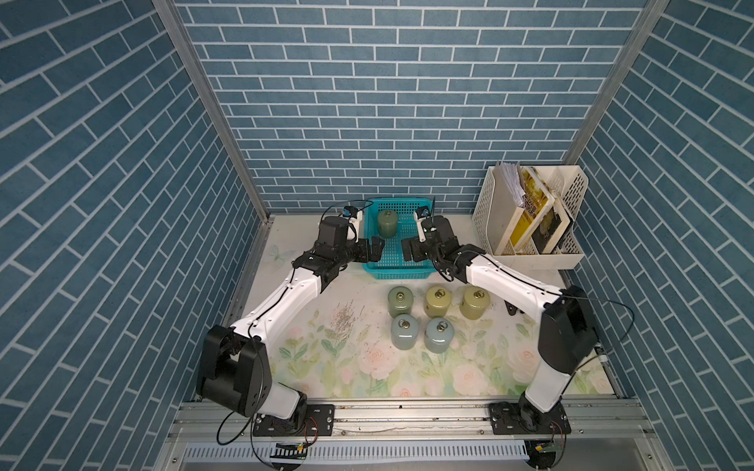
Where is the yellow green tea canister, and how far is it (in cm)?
(400, 299), 87.9 cm
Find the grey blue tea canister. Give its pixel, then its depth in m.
(405, 327), 0.822 m
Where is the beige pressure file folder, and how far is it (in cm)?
(506, 212), 84.4 cm
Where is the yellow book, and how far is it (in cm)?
(538, 198), 94.5 cm
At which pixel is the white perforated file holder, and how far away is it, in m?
(524, 216), 1.018 m
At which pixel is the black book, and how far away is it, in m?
(549, 231), 1.003 m
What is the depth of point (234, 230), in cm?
105.5
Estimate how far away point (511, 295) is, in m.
0.558
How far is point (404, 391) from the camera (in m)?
0.803
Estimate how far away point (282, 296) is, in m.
0.513
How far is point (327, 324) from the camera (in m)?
0.925
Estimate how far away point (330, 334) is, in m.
0.902
